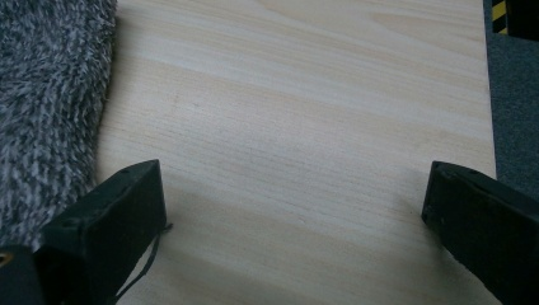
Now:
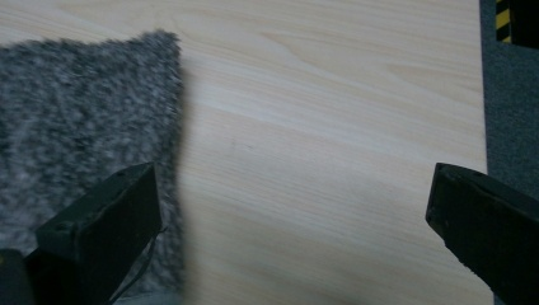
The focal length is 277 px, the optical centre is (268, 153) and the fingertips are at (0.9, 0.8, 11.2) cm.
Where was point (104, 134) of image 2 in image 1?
[2, 84]
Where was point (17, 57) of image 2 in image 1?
out of view
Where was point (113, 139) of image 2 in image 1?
[10, 89]
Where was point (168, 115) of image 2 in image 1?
[86, 60]
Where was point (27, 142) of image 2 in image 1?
out of view
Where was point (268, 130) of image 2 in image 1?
[221, 85]
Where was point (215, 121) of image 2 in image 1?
[156, 76]
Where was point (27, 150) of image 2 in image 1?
out of view
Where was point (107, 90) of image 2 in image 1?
[16, 36]
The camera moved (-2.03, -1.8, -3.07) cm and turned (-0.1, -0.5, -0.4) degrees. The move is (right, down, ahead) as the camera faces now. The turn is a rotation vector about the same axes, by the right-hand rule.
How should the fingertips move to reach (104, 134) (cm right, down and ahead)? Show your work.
Same point in image 1: (2, 84)
Lens distortion: small
Without the rotation = (2, 84) rotated by (0.1, 0.5, 0.4) degrees = (7, 82)
Shift in x = 7 - 104 = -97 px
Pixels from centre = 7 - 268 = -261 px
Depth = (focal length * move right - pixels from centre * move ahead) / shift = (277 * (-2.03) - (-261) * (-3.07)) / (-97) = (-562.31 - 801.27) / (-97) = -1363.58 / (-97) = 14.1 cm
Right of the camera = (x - centre x) * depth / focal length = (104 - 268) * 14.1 / 277 = -8.3 cm
Down from the camera = (y - centre y) * depth / focal length = (134 - 153) * 14.1 / 277 = -1.0 cm
Offset = (right, down, depth) - fingertips = (-8.3, -1.0, 14.1) - (0.9, 0.8, 11.2) = (-9.2, -1.8, 2.9) cm
Would closing now pinch that exact spot? no
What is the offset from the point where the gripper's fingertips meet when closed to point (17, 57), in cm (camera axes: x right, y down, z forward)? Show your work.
Same point in image 1: out of view, so can't triangulate
Depth: about 15.0 cm
Right of the camera = (x - centre x) * depth / focal length = (17 - 268) * 15.0 / 277 = -13.6 cm
Down from the camera = (y - centre y) * depth / focal length = (57 - 153) * 15.0 / 277 = -5.2 cm
Offset = (right, down, depth) - fingertips = (-13.6, -5.2, 15.0) - (0.9, 0.8, 11.2) = (-14.5, -6.0, 3.8) cm
Would closing now pinch that exact spot? no
